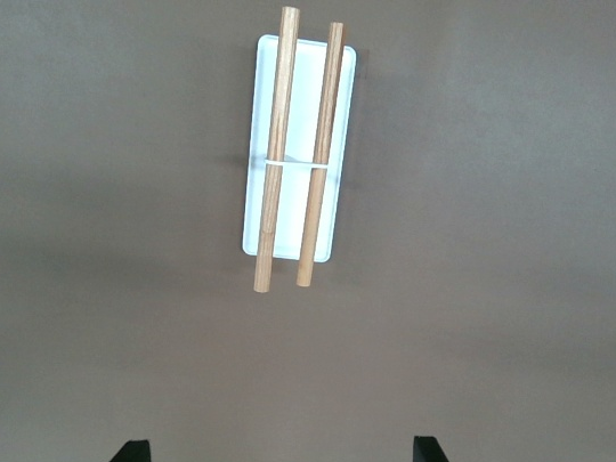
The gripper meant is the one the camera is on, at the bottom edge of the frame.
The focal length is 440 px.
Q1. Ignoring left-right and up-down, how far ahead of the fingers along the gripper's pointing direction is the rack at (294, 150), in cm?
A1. 33.8

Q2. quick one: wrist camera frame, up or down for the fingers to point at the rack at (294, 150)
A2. up

